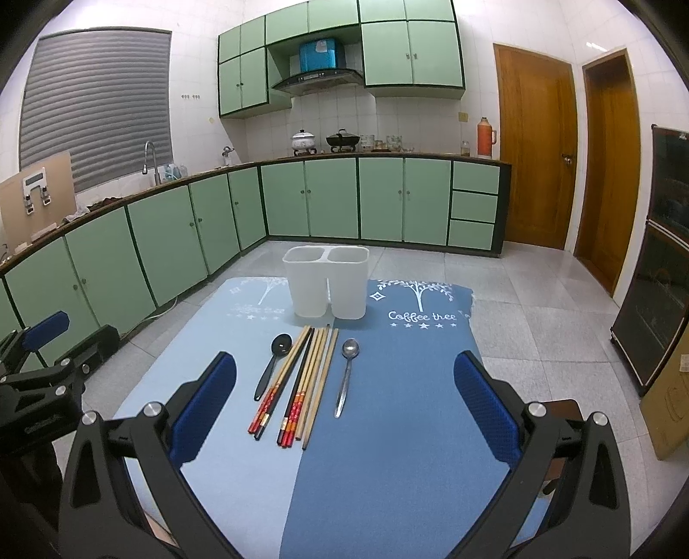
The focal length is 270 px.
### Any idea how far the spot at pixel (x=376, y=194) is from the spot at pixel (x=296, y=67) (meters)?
1.718 meters.

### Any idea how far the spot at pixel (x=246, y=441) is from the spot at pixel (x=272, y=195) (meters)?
2.291 meters.

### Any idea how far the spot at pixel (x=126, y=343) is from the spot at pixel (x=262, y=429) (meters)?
1.484 meters.

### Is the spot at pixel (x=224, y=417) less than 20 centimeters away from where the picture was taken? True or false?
False.

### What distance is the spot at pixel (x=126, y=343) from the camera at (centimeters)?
113.8 centimeters.

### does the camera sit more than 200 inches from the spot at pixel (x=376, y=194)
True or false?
False.

